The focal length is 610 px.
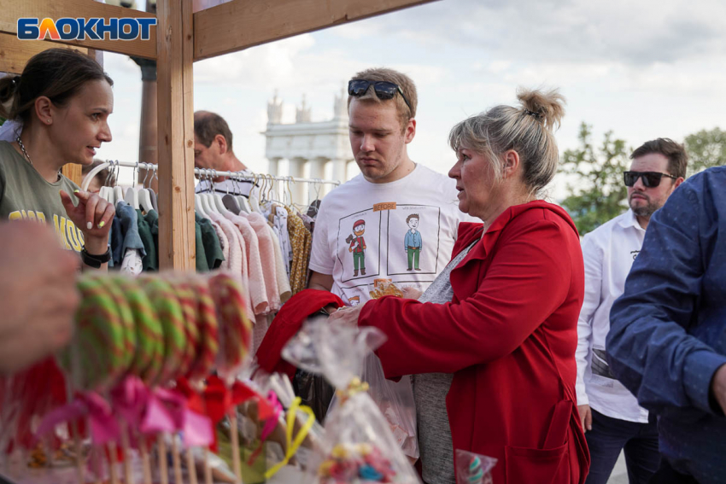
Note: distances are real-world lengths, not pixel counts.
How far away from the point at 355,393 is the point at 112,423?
0.33 meters

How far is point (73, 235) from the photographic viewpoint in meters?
2.30

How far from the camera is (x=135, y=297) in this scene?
73 cm

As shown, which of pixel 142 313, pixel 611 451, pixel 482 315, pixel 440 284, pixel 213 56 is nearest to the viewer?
pixel 142 313

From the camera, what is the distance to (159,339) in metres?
0.73

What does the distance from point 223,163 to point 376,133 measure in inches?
86.6

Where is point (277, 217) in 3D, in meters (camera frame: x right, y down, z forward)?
(-0.56, -0.16, 3.98)

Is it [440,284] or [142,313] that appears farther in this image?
[440,284]

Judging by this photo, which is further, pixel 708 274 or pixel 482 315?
pixel 482 315

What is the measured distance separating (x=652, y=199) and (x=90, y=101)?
9.13 feet

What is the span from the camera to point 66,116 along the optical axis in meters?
2.24

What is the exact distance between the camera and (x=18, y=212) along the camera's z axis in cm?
205

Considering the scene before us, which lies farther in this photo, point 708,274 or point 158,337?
point 708,274

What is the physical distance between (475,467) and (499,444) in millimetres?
589

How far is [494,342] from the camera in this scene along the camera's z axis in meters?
1.64

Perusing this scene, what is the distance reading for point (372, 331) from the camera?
939 mm

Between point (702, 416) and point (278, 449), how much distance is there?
829 mm

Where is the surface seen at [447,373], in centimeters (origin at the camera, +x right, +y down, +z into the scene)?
(25, 39, 182)

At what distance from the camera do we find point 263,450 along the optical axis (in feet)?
3.37

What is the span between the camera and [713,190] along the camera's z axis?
1302 mm

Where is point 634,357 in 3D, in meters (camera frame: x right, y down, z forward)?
(0.56, 0.24, 1.26)

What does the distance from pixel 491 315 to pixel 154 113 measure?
17.9 feet

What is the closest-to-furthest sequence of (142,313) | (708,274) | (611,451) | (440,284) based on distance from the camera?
(142,313) < (708,274) < (440,284) < (611,451)
